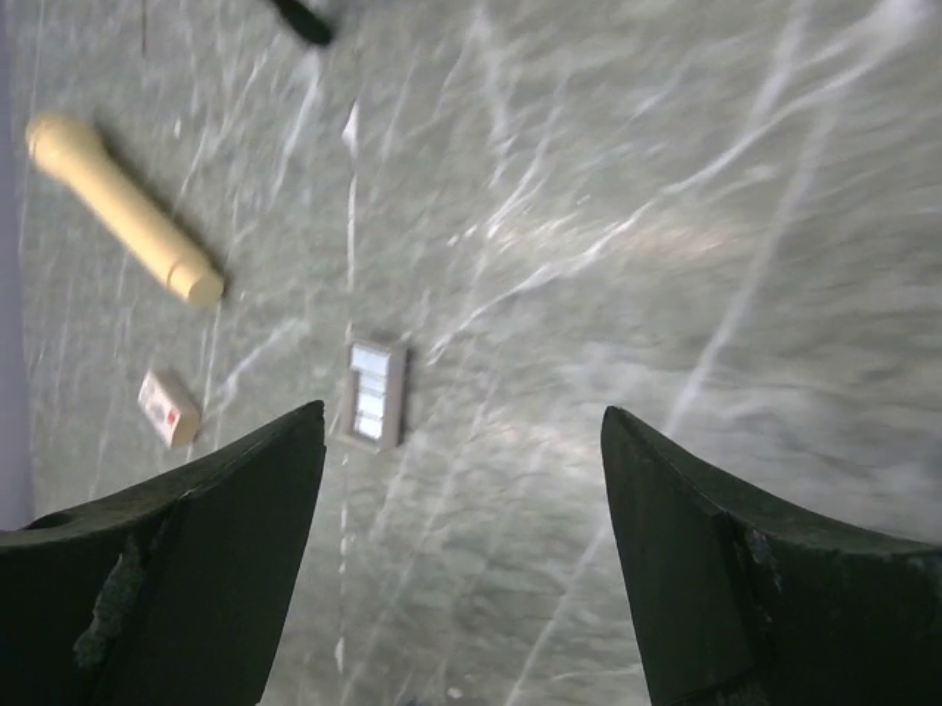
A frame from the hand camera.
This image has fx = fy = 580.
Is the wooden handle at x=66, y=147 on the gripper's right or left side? left
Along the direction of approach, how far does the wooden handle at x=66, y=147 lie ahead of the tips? about 30.0 cm
